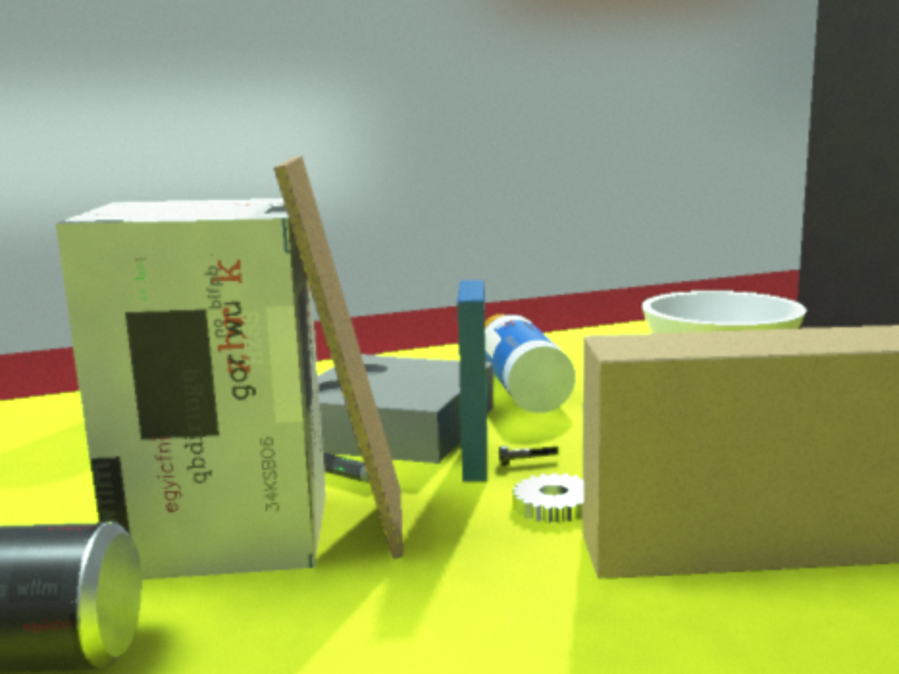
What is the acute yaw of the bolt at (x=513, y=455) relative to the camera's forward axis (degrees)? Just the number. 81
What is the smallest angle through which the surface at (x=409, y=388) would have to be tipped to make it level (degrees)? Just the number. 0
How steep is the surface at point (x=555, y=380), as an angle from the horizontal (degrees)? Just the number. 90
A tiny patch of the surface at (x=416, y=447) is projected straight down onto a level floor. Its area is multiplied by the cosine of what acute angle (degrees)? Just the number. 90
